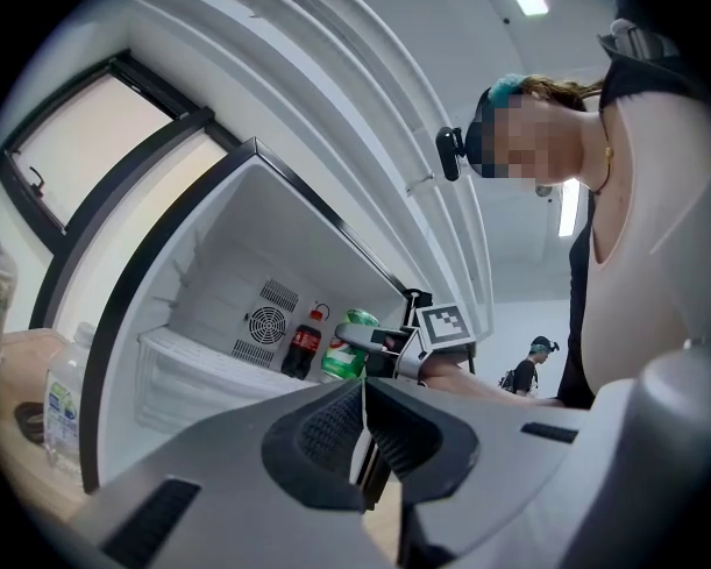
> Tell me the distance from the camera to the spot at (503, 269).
257.7 cm.
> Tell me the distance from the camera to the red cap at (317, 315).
40.7 cm.
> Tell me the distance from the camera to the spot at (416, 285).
142.9 cm.
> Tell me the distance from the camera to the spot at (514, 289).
231.3 cm.
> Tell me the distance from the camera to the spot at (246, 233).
28.8 cm.
